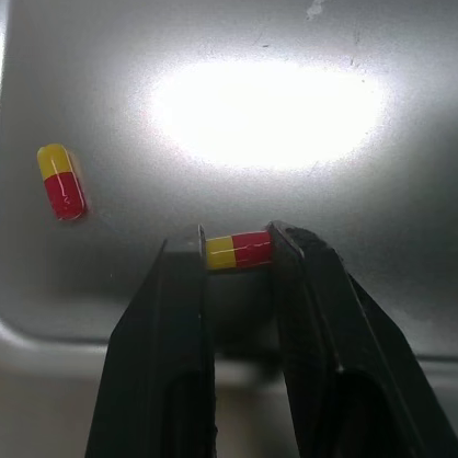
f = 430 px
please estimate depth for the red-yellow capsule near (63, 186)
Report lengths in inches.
4.1 in
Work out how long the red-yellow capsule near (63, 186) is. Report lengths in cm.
1.9 cm
